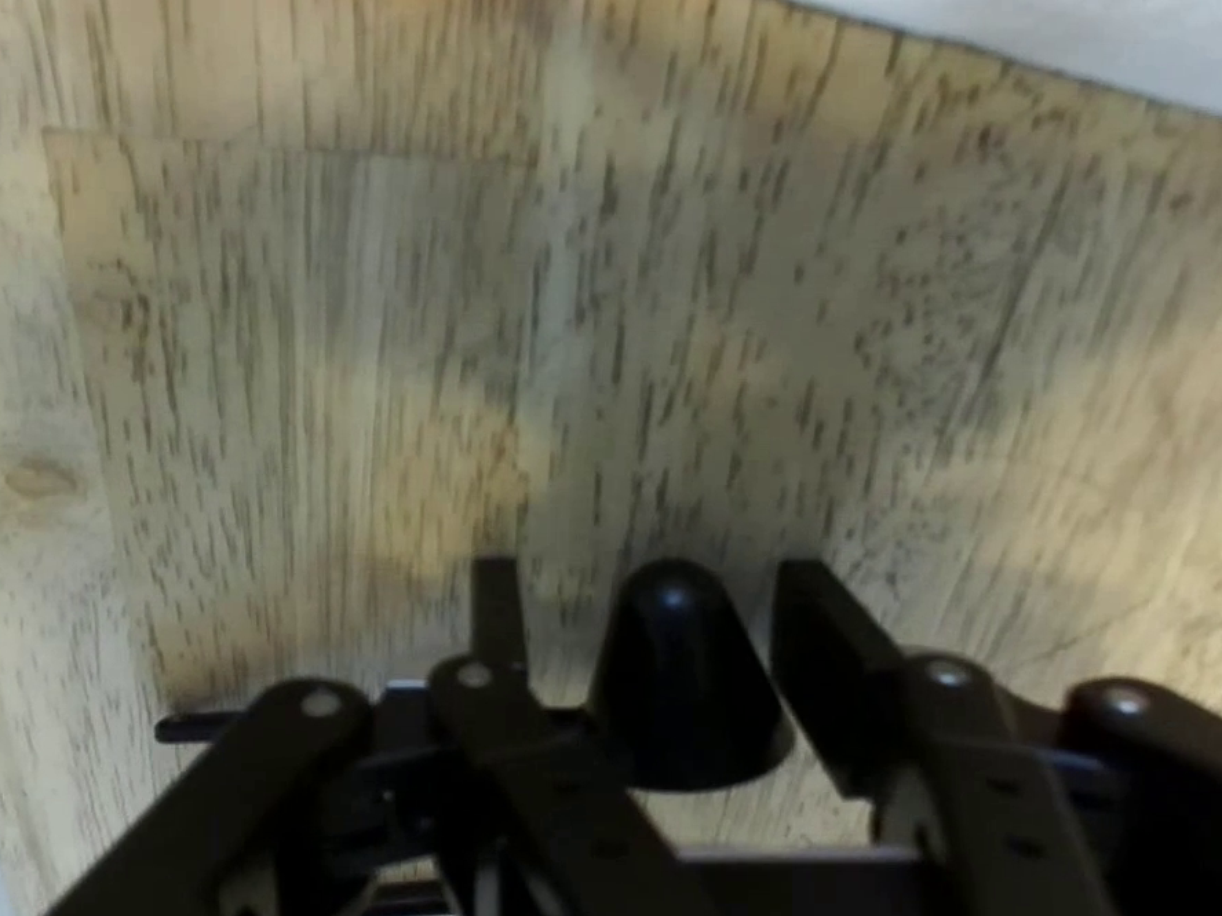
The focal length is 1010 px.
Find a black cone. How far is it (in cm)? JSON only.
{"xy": [697, 701], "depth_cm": 15.5}
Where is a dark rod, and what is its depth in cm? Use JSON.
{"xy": [405, 902], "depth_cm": 22.3}
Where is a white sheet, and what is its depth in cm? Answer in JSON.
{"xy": [1135, 50], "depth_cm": 11.9}
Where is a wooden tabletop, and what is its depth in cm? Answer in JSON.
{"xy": [324, 358], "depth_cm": 14.6}
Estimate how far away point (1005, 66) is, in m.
0.121
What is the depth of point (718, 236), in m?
0.134
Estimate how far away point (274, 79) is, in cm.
12.4
